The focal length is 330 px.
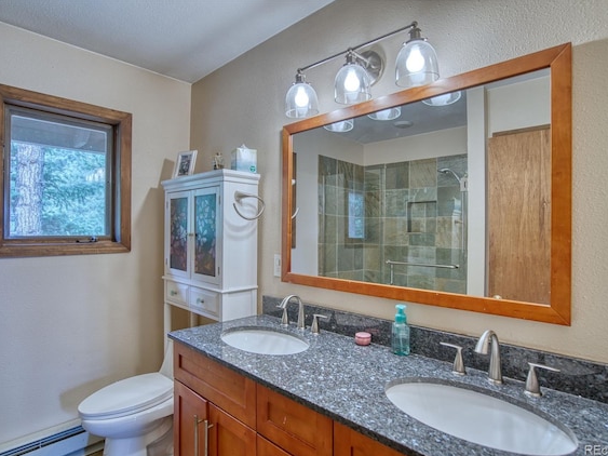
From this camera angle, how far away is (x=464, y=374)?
1.05 m

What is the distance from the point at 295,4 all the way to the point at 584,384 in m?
1.84

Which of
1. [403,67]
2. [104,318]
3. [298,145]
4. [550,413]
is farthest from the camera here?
[104,318]

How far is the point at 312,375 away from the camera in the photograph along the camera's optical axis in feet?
3.48

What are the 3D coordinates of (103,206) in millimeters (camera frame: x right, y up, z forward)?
(-1323, 138, 2210)

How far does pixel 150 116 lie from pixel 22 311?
141 cm

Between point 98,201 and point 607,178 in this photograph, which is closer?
point 607,178

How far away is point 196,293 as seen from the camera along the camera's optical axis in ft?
6.33

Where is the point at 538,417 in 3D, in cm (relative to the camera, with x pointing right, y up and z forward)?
(60, -49, 84)

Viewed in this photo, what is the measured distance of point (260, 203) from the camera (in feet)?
6.27

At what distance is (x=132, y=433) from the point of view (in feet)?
5.41

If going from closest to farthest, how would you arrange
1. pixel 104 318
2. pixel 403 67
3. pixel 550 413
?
pixel 550 413
pixel 403 67
pixel 104 318

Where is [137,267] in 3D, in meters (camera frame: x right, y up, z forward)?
(-1.13, -0.27, 2.28)

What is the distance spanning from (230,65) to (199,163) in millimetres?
704

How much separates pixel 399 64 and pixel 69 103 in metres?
1.92

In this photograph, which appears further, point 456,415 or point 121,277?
point 121,277

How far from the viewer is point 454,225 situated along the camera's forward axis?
120 centimetres

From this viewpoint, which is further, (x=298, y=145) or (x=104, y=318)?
(x=104, y=318)

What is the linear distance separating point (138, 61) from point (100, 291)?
1.50m

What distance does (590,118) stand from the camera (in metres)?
0.93

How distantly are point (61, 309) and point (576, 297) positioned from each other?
2.44m

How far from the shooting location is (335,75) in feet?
5.16

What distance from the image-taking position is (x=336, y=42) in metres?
1.56
